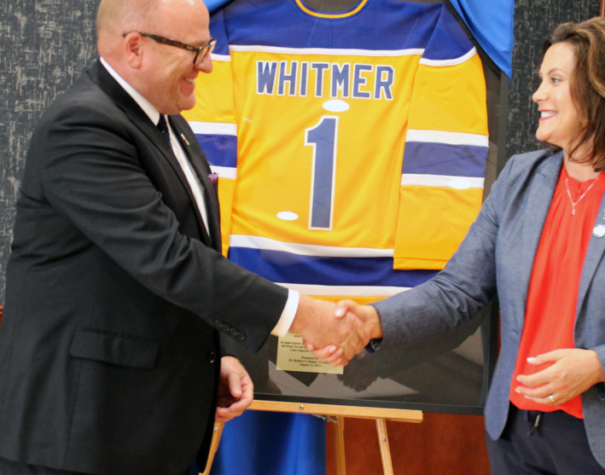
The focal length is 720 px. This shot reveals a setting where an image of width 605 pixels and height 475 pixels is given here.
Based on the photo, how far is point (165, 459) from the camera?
1437 mm

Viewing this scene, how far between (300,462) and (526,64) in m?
1.72

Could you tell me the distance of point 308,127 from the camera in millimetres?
2031

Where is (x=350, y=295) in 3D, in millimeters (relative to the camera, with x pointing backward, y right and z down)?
(-2031, 135, 164)

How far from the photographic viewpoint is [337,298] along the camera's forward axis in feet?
6.68

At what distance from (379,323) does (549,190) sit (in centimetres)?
49

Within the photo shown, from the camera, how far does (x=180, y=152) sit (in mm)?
1665

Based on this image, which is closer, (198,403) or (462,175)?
(198,403)

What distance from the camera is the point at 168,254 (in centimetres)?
137

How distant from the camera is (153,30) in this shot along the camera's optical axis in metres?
1.50

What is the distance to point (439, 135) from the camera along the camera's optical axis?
200cm

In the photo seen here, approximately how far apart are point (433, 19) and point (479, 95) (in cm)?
25

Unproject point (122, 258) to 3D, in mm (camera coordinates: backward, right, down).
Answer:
(-1353, -329, 40)

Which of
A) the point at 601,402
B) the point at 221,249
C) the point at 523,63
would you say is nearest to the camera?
the point at 601,402

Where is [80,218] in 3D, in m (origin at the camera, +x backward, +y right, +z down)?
(-1.36, -0.41, -0.03)

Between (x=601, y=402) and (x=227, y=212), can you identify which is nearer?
(x=601, y=402)

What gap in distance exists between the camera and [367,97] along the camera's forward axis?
2.02 metres

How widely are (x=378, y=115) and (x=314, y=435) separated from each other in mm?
1012

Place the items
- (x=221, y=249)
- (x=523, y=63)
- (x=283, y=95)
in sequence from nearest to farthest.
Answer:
(x=221, y=249) → (x=283, y=95) → (x=523, y=63)

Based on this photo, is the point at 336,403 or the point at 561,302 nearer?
the point at 561,302

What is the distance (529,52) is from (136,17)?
180cm

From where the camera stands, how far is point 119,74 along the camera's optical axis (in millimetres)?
1522

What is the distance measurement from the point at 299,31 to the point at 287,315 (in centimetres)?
92
